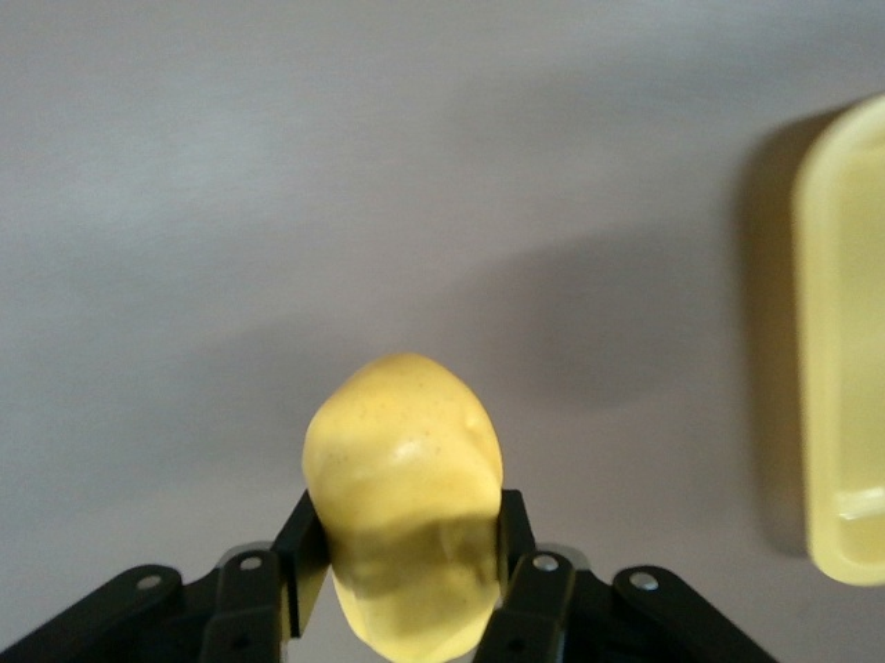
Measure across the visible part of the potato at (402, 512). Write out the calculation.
Real size ≈ 4.9 cm
Endpoints: (326, 534), (502, 484)
Apparent size = √((502 − 326)² + (534 − 484)²) = 183 px
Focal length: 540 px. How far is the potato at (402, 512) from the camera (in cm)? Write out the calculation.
Depth = focal length × real size / apparent size = 540 × 4.9 / 183 = 14.5 cm
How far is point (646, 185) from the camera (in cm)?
25.5
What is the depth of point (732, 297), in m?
0.273
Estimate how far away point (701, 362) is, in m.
0.286
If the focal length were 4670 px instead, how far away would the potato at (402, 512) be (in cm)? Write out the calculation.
Depth = focal length × real size / apparent size = 4670 × 4.9 / 183 = 125.0 cm
